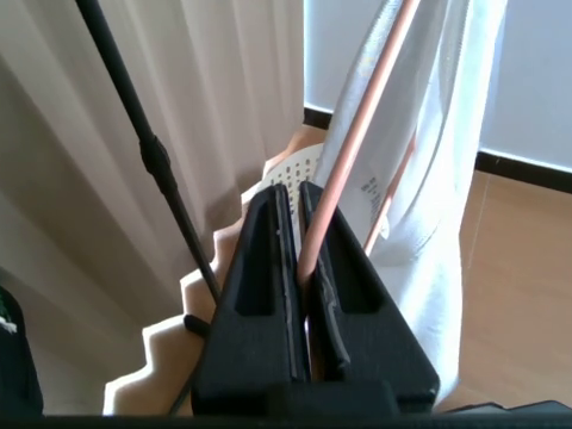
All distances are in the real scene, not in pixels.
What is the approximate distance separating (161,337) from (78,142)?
714 millimetres

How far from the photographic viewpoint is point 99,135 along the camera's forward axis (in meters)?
0.693

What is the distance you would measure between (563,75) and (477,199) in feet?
1.454

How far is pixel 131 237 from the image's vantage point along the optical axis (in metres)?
0.881

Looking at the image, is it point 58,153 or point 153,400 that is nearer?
point 58,153

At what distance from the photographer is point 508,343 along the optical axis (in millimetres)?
1074

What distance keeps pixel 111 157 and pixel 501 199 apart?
1.257 m

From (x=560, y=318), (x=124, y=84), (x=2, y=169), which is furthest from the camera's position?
(x=560, y=318)

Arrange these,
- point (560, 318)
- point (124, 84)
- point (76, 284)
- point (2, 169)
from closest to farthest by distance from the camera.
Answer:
1. point (124, 84)
2. point (2, 169)
3. point (76, 284)
4. point (560, 318)

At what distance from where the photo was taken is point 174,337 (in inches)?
45.64

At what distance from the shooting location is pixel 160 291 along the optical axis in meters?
1.076

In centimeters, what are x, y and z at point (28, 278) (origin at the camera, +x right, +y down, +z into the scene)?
(-45.8, 11.3, 65.5)

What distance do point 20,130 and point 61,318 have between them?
40.4cm

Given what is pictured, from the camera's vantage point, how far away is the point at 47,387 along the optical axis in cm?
77.7

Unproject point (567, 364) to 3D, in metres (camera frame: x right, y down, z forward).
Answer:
(0.717, 0.382, 1.023)

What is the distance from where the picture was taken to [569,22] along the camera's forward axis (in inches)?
40.69

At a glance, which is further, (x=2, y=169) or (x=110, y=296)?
(x=110, y=296)

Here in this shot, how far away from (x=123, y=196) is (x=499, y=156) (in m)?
1.251

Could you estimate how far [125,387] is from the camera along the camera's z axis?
1.076 meters

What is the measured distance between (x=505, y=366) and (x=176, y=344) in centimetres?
90.8

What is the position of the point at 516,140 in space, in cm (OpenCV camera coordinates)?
(76.5, -24.8, 132.7)

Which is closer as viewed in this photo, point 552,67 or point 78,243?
point 78,243

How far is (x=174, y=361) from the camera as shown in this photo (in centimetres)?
111.2
